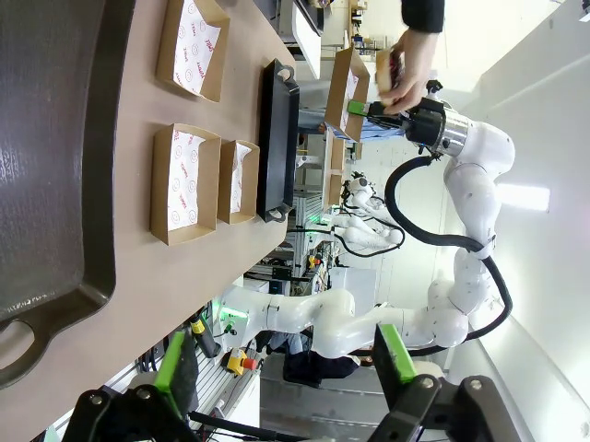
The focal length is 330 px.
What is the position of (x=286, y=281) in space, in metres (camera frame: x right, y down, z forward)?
(-0.066, 0.452, 2.685)

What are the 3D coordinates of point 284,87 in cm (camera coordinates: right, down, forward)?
(-2.7, -37.8, 86.4)

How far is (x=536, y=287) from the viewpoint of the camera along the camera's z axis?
7.412ft

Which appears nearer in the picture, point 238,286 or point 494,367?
point 238,286

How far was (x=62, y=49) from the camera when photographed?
0.20 meters

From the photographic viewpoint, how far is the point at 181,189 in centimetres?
43.6

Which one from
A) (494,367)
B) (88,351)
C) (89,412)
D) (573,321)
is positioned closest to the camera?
(89,412)

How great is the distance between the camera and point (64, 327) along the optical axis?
21.6 centimetres

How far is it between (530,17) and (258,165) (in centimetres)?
364.2

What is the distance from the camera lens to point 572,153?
178.9 centimetres

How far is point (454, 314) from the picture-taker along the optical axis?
71.9 cm

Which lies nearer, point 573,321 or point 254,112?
point 254,112

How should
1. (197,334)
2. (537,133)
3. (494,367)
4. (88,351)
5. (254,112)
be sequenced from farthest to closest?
(494,367) > (537,133) > (197,334) > (254,112) > (88,351)

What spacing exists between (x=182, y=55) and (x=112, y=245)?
271 millimetres

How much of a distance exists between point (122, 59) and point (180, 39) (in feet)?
0.53

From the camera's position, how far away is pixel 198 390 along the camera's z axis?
32.68 inches

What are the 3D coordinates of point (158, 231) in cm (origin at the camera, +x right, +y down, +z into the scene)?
(-16.1, 0.7, 37.3)

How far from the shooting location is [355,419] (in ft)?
11.07

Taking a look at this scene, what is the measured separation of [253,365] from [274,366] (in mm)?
2957

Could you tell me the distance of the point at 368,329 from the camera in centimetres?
84.7

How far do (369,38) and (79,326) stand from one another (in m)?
5.02

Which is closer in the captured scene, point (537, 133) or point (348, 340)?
point (348, 340)

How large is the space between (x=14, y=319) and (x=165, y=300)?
23.9 cm
